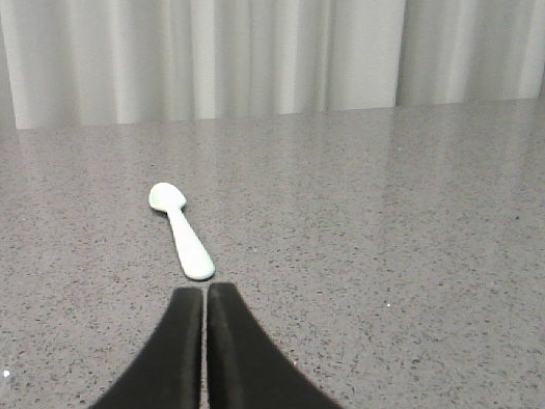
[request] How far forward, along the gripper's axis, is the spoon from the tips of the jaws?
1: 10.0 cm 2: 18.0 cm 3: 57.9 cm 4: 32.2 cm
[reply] 4
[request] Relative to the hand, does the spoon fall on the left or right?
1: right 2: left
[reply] 2
